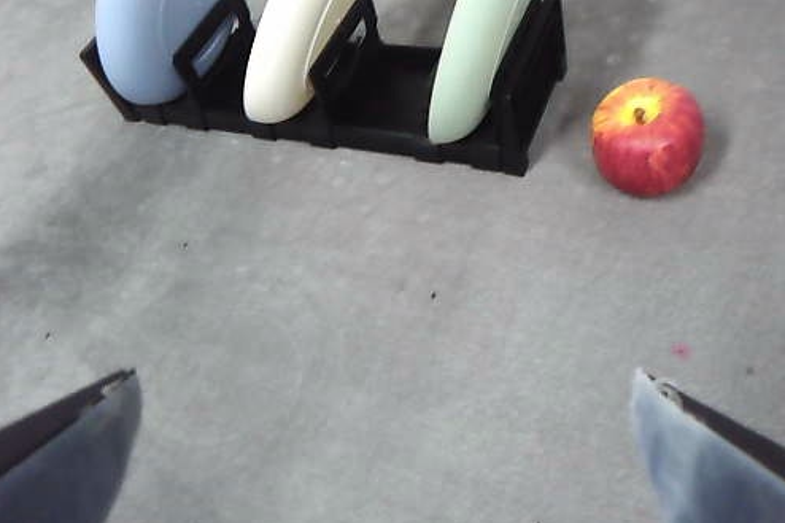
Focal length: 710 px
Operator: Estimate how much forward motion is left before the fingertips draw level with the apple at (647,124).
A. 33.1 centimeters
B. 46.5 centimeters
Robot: A
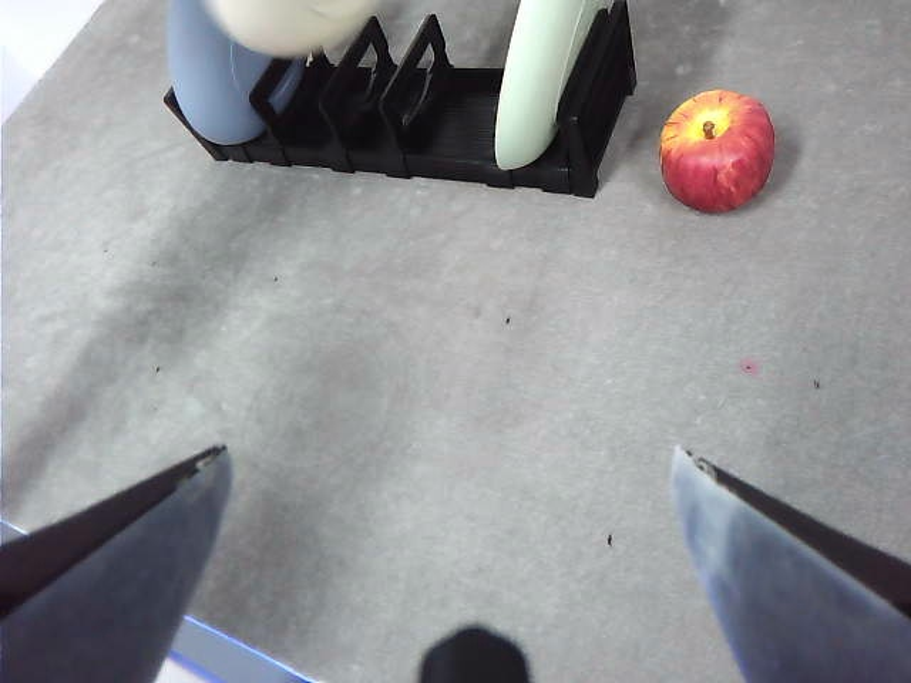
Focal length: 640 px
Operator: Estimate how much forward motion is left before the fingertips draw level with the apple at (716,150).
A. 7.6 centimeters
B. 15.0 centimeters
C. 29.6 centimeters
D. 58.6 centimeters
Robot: C
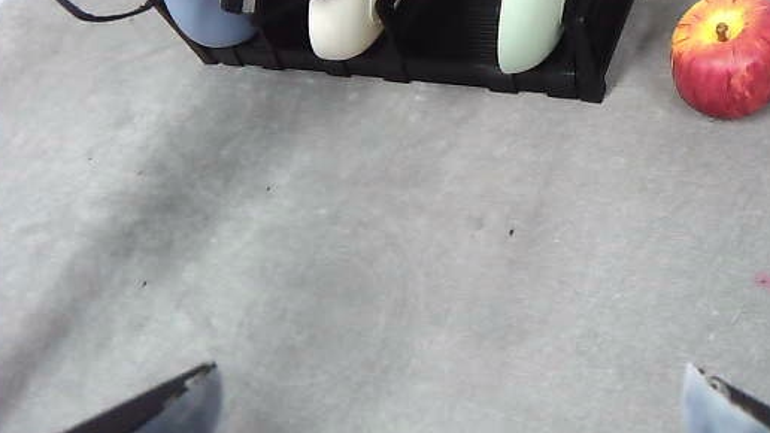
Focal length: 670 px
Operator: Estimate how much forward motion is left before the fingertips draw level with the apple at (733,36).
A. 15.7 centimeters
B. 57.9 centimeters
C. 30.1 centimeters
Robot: C
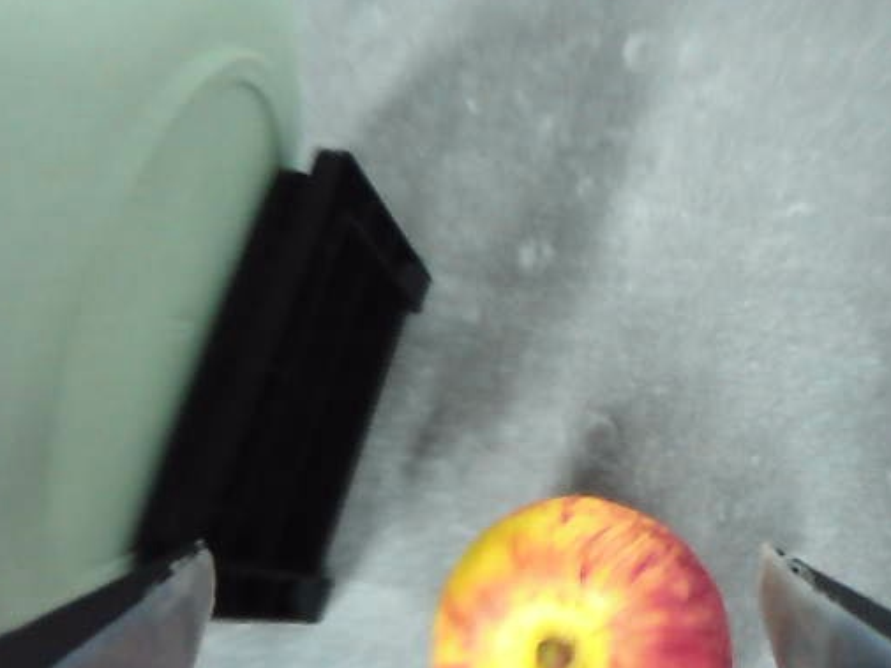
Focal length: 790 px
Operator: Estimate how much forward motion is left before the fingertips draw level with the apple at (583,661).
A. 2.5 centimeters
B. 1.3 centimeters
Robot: A
